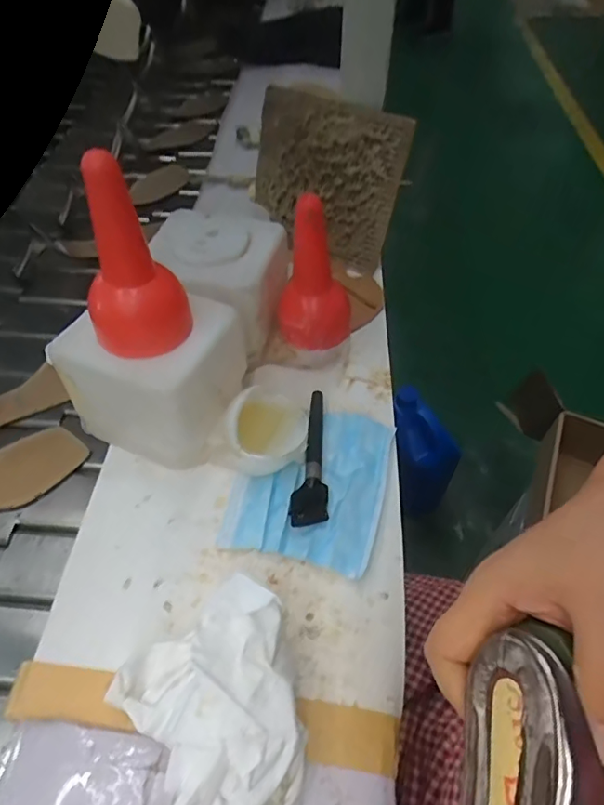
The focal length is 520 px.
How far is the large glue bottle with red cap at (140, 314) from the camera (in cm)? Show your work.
Edge pixels: (93, 149), (188, 467)
Physical size across the view ≈ 25.4 cm
Apparent size = √((188 - 93)² + (467 - 149)²) = 332 px
Distance from the camera = focal length · physical size / apparent size = 520 · 25.4 / 332 = 39.8 cm
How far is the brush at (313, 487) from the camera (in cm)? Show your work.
Edge pixels: (314, 391), (318, 524)
Physical size across the view ≈ 11.6 cm
Apparent size = √((318 - 314)² + (524 - 391)²) = 133 px
Distance from the camera = focal length · physical size / apparent size = 520 · 11.6 / 133 = 45.4 cm
